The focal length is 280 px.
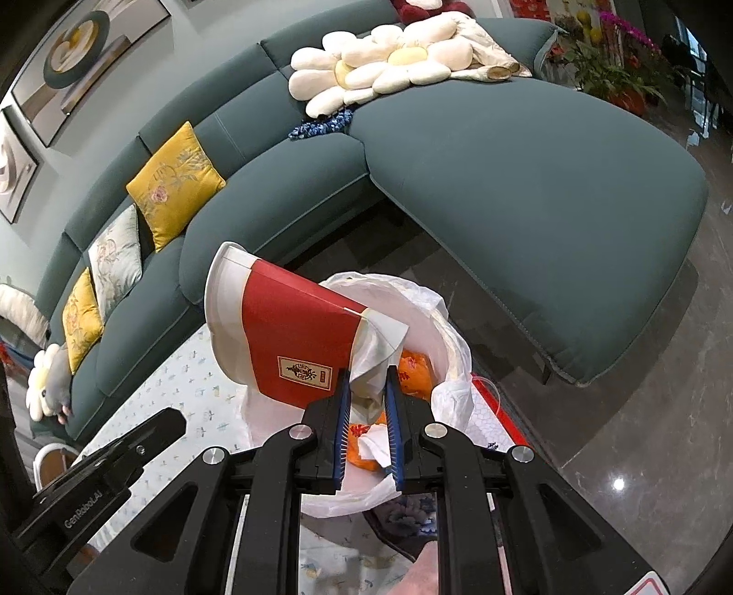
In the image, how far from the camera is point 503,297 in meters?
0.41

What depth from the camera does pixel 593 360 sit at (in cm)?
29.2

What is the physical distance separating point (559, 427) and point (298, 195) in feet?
2.98

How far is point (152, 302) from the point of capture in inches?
30.39

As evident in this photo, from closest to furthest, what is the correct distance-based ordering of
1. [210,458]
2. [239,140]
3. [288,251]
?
1. [210,458]
2. [288,251]
3. [239,140]

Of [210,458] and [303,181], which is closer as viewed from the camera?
[210,458]

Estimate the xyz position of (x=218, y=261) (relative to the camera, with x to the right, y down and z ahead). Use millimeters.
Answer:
(-63, -20, 108)

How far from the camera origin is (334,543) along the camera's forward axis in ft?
0.80

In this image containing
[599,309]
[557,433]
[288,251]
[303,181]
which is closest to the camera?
[599,309]

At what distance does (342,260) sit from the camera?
1.07 metres

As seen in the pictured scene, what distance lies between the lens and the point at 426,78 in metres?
0.73

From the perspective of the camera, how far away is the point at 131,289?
878 mm

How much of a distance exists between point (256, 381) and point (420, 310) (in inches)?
7.41

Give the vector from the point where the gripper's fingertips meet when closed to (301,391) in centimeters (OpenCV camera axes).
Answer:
(-3.5, 0.5, 0.5)

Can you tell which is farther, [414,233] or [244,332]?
[414,233]

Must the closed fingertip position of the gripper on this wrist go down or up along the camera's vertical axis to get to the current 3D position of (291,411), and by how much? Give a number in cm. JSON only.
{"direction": "down", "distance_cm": 10.0}

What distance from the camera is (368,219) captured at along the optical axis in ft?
3.68

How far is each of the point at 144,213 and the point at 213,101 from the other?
59.1 centimetres

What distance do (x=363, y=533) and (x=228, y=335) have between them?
0.35 meters

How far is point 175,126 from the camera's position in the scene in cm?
87.6

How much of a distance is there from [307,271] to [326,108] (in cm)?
67.7

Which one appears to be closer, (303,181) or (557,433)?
(557,433)

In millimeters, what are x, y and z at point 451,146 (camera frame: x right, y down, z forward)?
(175, -342, 514)

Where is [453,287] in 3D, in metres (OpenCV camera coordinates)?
(0.258, -0.062, 0.834)

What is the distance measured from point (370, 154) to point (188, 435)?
76.8 centimetres

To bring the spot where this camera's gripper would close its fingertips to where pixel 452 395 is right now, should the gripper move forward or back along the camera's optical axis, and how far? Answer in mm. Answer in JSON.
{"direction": "forward", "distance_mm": 92}

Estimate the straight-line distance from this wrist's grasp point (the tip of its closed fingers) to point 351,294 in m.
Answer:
0.23
